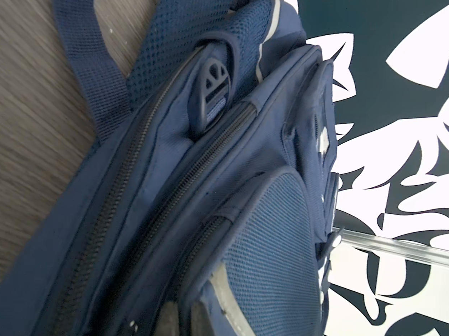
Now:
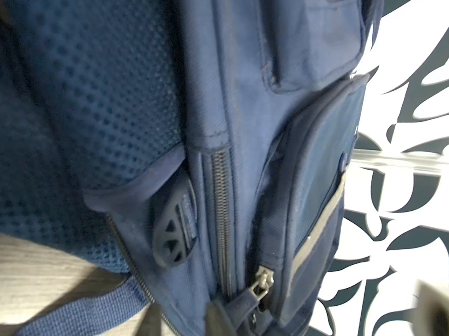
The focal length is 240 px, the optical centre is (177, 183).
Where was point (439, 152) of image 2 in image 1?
[427, 243]
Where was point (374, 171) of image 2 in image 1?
[369, 254]
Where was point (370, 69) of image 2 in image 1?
[355, 169]
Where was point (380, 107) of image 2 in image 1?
[368, 198]
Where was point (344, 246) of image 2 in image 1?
[343, 327]
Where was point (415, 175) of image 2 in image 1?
[407, 262]
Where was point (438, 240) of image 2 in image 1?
[434, 331]
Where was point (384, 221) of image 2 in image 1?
[381, 304]
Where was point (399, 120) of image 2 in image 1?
[387, 211]
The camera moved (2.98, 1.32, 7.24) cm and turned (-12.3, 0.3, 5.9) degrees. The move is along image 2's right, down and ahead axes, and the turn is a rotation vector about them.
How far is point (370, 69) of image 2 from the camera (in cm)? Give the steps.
In image 1: (355, 169)
Lens distortion: small, but non-square pixels can throw off triangulation
Depth ≈ 45.0 cm
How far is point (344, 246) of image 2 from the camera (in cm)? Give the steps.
In image 1: (343, 327)
Lens distortion: small, but non-square pixels can throw off triangulation
Depth ≈ 68.3 cm
